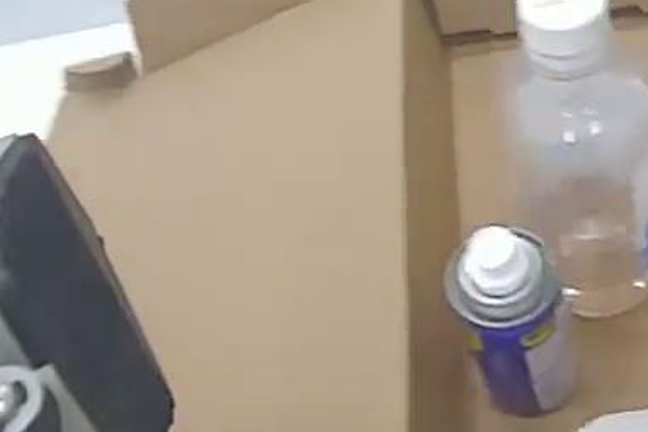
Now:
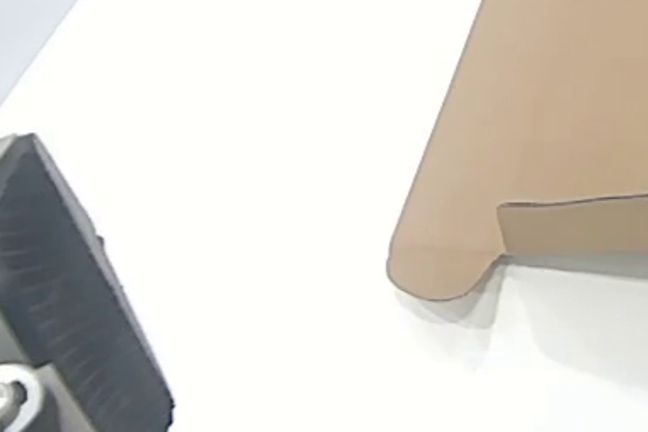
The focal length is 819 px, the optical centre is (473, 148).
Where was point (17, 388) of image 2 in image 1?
on the gripper
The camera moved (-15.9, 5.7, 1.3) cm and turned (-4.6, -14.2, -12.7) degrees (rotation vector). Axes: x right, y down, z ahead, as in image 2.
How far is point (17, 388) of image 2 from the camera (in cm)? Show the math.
In image 1: it moves with the camera, so can't triangulate
Depth by eye ≈ 8.5 cm
